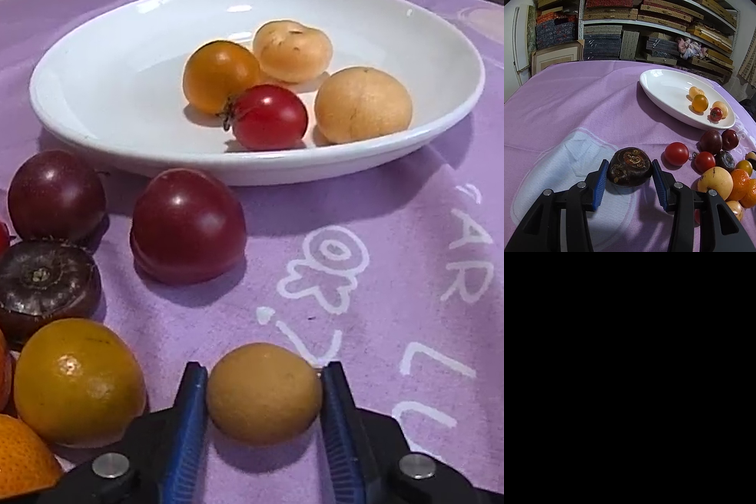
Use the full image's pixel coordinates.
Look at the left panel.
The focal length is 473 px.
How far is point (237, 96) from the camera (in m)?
0.197
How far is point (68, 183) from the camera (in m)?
0.165
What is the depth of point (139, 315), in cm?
16.3
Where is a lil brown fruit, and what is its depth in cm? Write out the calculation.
Position in the image: (264, 393)
Edge pixels: (264, 342), (264, 445)
Span in the image = 445 - 342 = 103 px
Physical span ≈ 2.6 cm
Depth = focal length · physical span / span in the image = 473 · 2.6 / 103 = 11.9 cm
